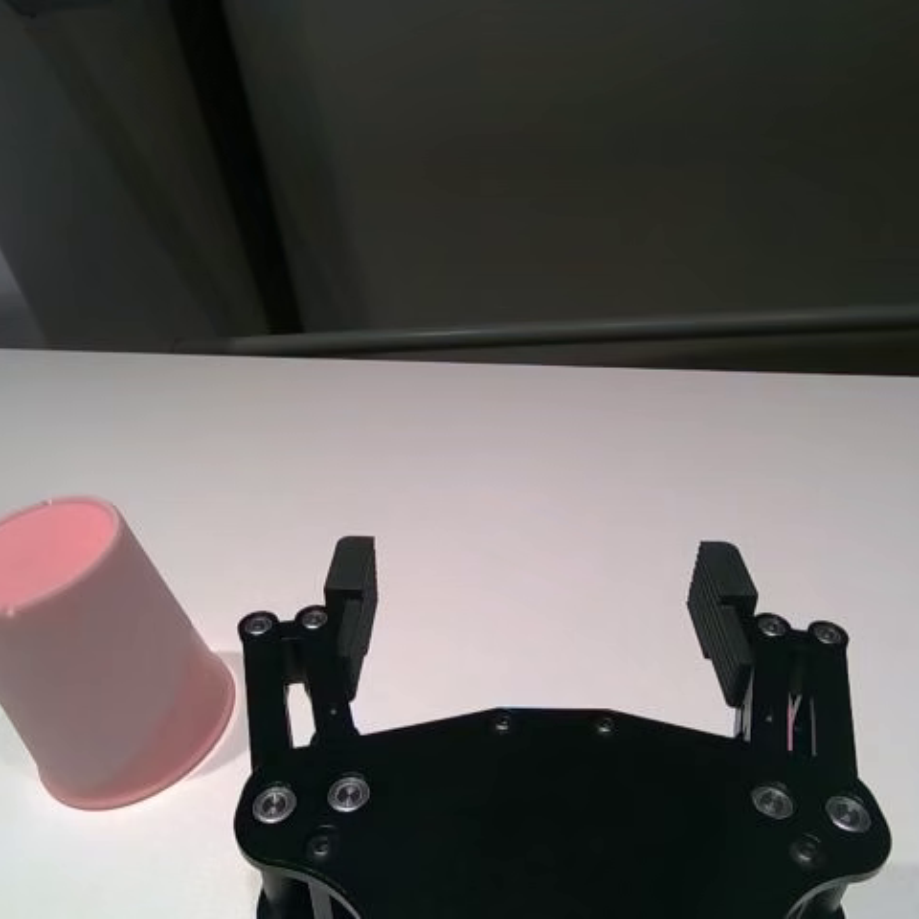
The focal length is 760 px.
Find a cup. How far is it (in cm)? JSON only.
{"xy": [81, 653], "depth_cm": 20.9}
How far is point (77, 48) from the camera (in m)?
0.674
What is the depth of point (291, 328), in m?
1.046
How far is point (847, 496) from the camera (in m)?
0.320
